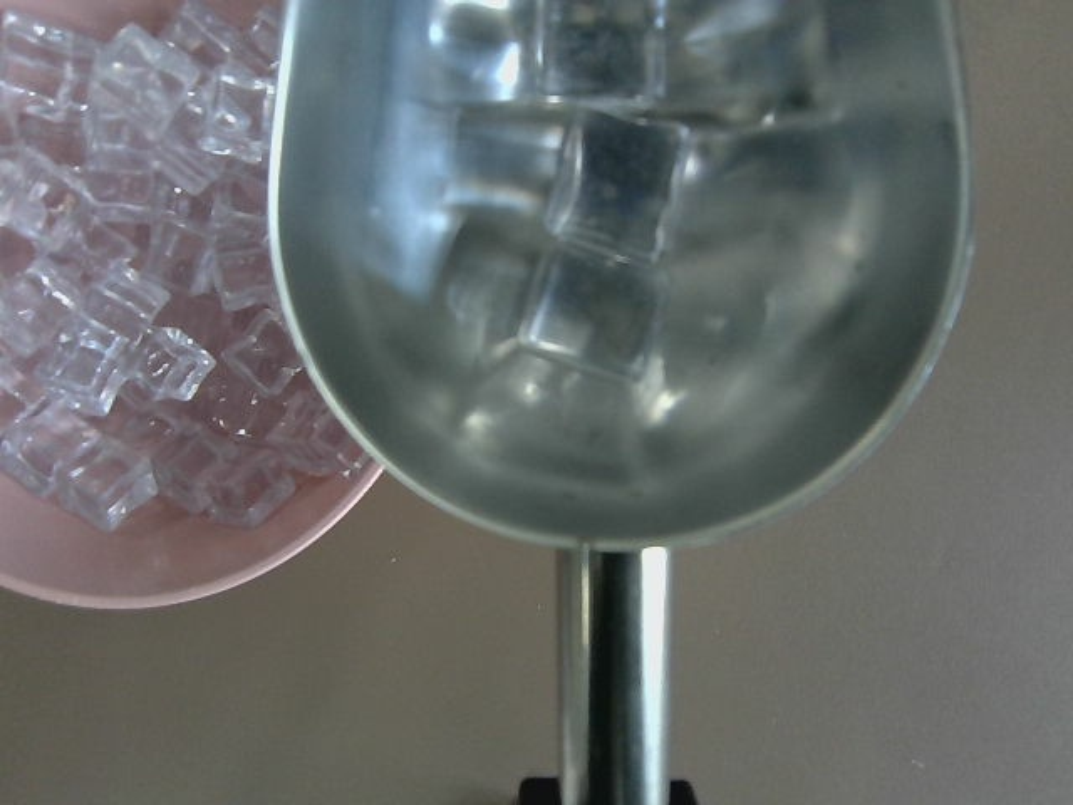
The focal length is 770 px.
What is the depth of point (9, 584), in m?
0.228
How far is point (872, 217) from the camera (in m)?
0.115
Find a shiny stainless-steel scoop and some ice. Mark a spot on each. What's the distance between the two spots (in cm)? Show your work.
Shiny stainless-steel scoop: at (624, 260), depth ≈ 11.6 cm
Ice: at (616, 185), depth ≈ 11.7 cm
Gap in the image plane ≈ 1.2 cm
Depth gap = 11.7 − 11.6 = 0.1 cm
Distance = √(gap in the image plane² + depth gap²) = √(1.2² + 0.1²) = 1.2 cm
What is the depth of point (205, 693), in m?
0.325
